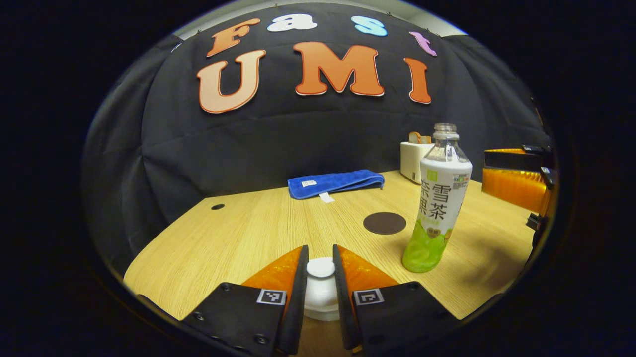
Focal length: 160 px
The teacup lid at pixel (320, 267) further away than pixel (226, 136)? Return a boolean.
False
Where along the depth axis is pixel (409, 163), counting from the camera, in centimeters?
54.6
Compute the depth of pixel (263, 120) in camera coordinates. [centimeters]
55.8
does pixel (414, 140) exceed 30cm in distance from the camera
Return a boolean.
True
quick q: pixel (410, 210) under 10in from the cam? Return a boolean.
False
